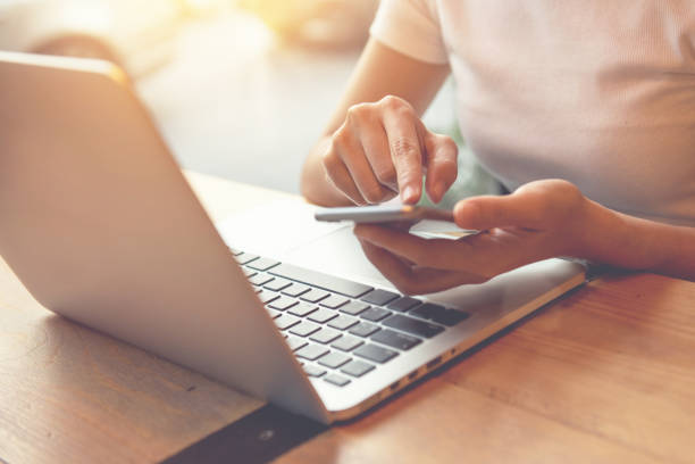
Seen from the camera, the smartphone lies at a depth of 0.847m.
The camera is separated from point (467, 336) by 0.892m.
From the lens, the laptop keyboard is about 0.932m away.
